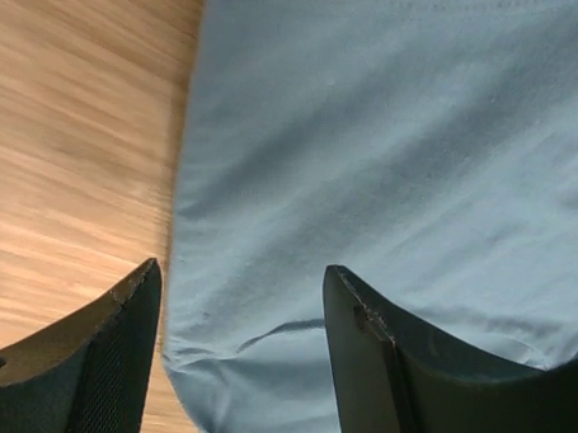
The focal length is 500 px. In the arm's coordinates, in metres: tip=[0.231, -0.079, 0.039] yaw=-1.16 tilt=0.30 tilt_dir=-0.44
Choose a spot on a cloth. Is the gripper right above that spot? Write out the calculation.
Cloth: at (426, 102)
Where the gripper would land: (225, 206)
Gap right in the picture ≈ 0.066 m
Gap up in the picture ≈ 0.033 m
Picture right, in the arm's axes = (cos(yaw), sin(yaw)) = (cos(-1.16), sin(-1.16)) = (0.399, -0.917)
Picture up, in the arm's axes = (-sin(yaw), cos(yaw)) = (0.917, 0.399)
Move = gap right · picture right + gap up · picture up = 0.066 · (0.399, -0.917) + 0.033 · (0.917, 0.399) = (0.057, -0.047) m
Goal = tip + move = (0.231, -0.079) + (0.057, -0.047) = (0.288, -0.126) m
Distance to move = √(0.057² + (-0.047)²) = 0.074 m
Lined up (within 0.02 m)? 0.074 ≥ 0.02, so no
